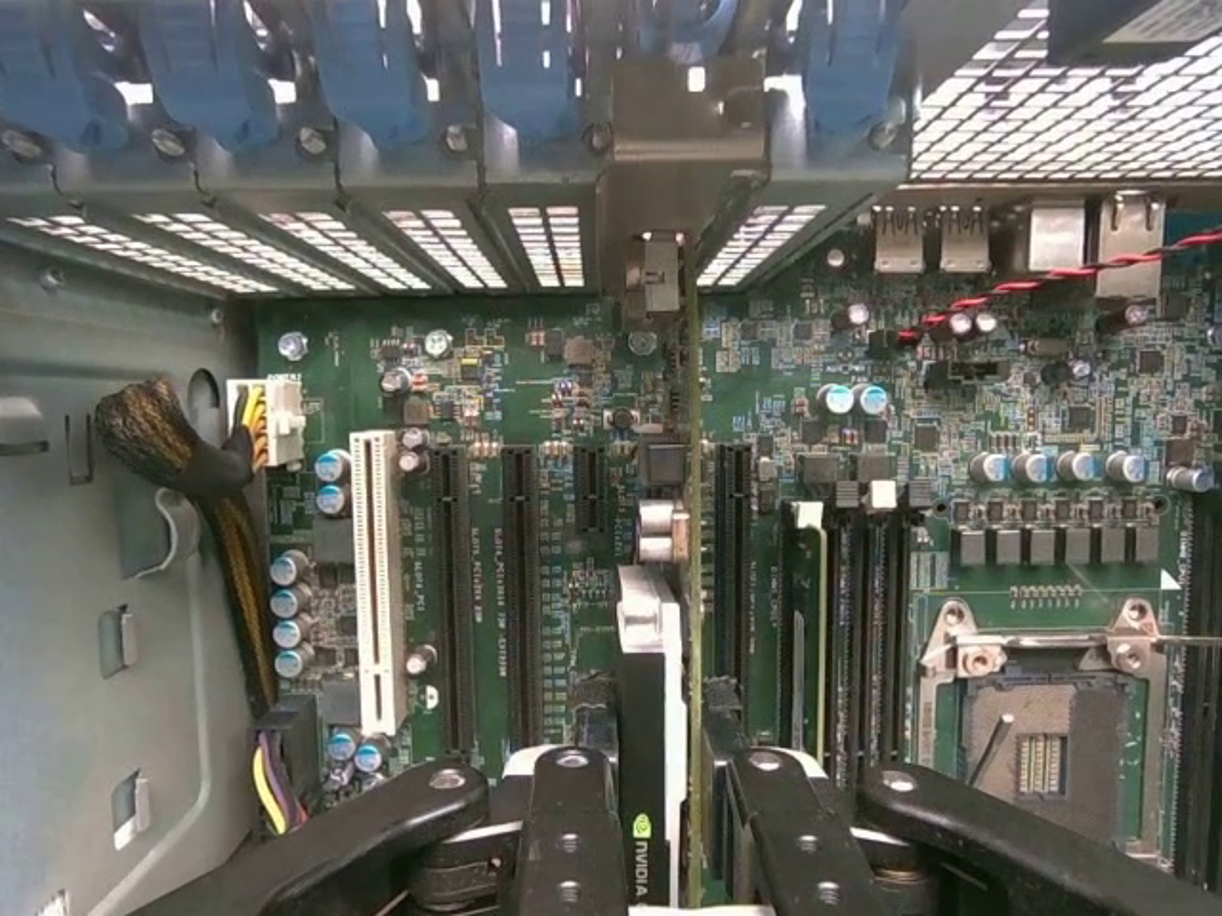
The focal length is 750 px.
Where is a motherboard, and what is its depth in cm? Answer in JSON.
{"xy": [948, 558], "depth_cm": 22.3}
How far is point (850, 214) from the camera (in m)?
0.13
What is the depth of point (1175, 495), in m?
0.22
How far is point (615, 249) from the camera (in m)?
0.15
